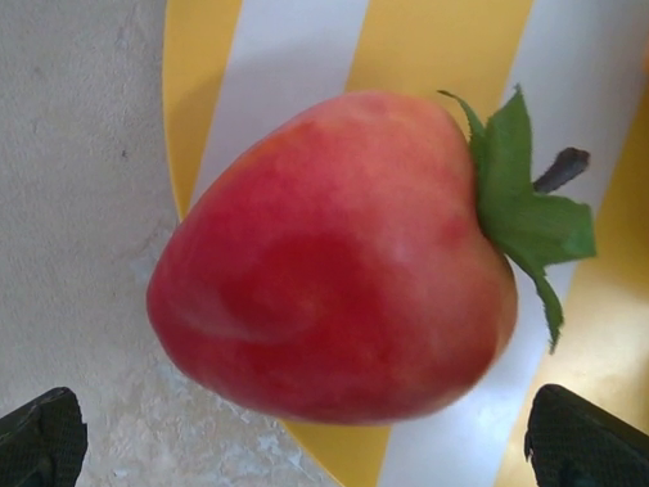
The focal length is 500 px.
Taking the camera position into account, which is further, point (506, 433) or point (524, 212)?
point (506, 433)

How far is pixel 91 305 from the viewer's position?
138 mm

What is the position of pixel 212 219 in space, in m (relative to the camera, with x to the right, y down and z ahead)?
(-0.019, -0.004, 0.083)

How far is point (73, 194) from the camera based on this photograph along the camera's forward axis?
13.4 centimetres

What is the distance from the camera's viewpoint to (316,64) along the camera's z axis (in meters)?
0.12

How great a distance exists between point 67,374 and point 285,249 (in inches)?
4.09

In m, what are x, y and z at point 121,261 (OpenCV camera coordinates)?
(-0.056, 0.005, 0.135)

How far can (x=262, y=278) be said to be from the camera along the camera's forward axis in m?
0.08

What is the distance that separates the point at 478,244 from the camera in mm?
81

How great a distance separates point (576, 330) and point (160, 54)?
0.12m

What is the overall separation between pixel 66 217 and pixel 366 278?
0.328 feet

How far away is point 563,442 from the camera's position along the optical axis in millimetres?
83

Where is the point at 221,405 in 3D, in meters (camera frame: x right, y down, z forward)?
(-0.029, 0.045, 0.137)

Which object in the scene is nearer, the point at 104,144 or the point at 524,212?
the point at 524,212

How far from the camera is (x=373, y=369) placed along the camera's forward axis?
78 mm

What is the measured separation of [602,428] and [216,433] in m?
0.10

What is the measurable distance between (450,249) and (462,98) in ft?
0.18

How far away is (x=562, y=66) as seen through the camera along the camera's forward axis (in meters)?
0.11

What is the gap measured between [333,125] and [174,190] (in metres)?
0.06

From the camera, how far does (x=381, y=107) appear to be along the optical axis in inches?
3.24

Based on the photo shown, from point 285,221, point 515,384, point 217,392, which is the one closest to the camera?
point 285,221

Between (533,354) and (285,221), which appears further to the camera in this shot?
(533,354)

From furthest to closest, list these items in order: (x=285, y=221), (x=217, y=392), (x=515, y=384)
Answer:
(x=515, y=384) > (x=217, y=392) > (x=285, y=221)
